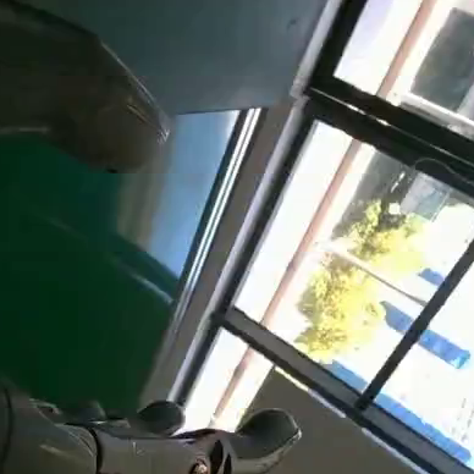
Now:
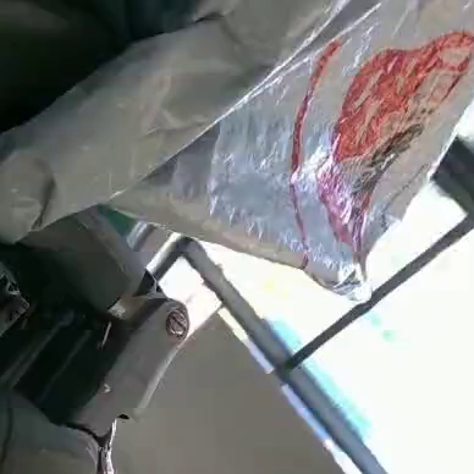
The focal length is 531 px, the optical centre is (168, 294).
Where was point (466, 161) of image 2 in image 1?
[472, 159]
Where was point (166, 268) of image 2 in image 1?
[207, 346]
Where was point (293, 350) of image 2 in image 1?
[360, 389]
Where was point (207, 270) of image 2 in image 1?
[250, 333]
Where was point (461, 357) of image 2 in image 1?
out of view
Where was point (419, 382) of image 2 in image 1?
out of view
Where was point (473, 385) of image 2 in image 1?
out of view
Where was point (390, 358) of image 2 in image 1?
[461, 373]
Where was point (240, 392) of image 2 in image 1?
[317, 450]
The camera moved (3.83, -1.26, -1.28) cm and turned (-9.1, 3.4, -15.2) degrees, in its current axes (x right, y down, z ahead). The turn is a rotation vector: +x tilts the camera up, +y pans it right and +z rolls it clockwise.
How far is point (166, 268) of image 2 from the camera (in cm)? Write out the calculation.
In image 1: (207, 346)
Lens distortion: small
Corrected for the turn = (207, 346) rotated by (9.1, -3.4, 15.2) degrees = (172, 267)
Parallax in x = 172 - 166 = 6 px, too small to triangulate
Depth ≈ 317.9 cm
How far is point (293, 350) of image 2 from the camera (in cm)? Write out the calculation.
In image 1: (360, 389)
Lens distortion: small
Corrected for the turn = (360, 389) rotated by (9.1, -3.4, 15.2) degrees = (302, 345)
Parallax in x = 302 - 293 = 9 px, too small to triangulate
Depth ≈ 287.7 cm
